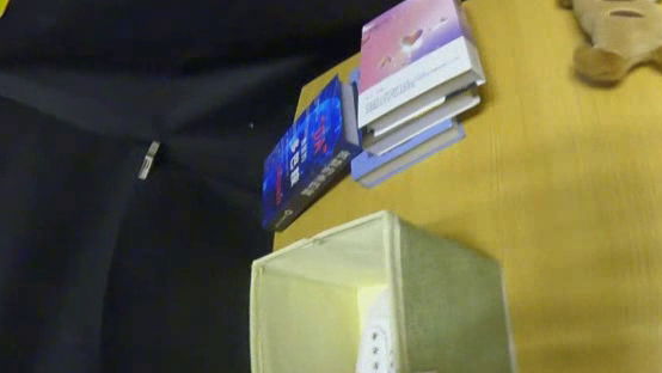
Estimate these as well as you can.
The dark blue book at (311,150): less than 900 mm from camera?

Yes

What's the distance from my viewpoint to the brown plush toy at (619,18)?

About 288 mm

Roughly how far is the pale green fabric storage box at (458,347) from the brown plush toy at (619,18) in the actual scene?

About 396 mm

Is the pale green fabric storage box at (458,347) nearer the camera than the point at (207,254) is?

Yes

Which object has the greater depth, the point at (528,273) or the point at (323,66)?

The point at (323,66)

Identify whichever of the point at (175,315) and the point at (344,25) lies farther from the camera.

The point at (175,315)

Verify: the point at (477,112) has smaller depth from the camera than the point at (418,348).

No

